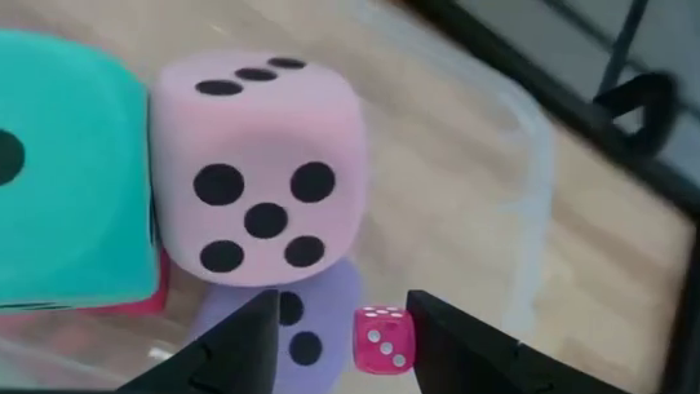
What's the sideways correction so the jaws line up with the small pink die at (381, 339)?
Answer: Right: 0.8 cm.
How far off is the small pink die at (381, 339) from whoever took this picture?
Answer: 9.8 cm.
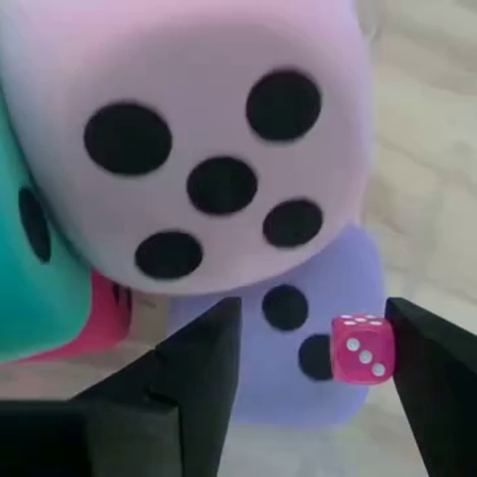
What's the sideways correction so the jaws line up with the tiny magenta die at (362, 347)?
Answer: Right: 0.9 cm.
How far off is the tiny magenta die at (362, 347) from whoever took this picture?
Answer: 9.7 cm.
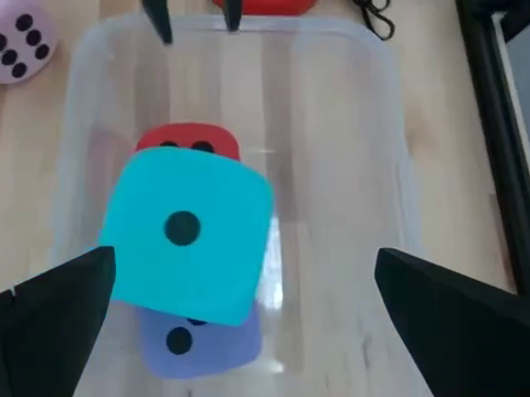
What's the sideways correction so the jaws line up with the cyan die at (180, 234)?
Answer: Left: 2.7 cm.
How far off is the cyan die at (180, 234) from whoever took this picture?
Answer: 17.0 cm.
